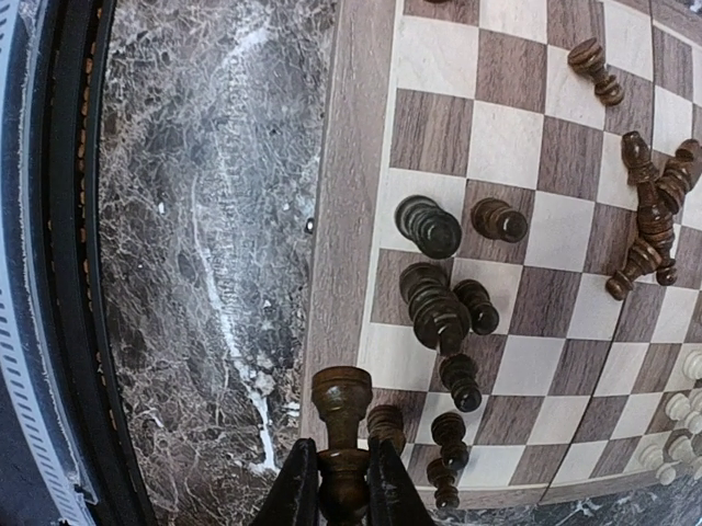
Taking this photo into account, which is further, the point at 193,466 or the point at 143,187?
the point at 193,466

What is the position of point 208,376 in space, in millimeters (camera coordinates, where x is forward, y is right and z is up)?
(190, -72, -61)

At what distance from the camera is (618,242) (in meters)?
0.134

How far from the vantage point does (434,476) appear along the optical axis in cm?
15.8

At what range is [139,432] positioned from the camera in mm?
207

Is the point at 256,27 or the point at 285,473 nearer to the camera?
the point at 285,473

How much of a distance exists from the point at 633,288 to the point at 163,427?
265 millimetres

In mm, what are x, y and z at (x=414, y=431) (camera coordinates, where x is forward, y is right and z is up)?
(162, 34, -78)

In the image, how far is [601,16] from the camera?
0.363ft

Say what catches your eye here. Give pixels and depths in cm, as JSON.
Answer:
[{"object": "board", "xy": [340, 164], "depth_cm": 13.6}]

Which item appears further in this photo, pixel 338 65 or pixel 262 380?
pixel 262 380

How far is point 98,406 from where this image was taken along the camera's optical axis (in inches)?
8.06

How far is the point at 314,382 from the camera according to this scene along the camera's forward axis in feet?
0.320

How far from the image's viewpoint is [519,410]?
0.156 meters

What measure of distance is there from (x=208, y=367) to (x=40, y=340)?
0.130 m

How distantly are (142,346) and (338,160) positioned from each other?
150 millimetres

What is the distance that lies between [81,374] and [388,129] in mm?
234

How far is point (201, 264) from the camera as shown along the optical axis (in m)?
0.175
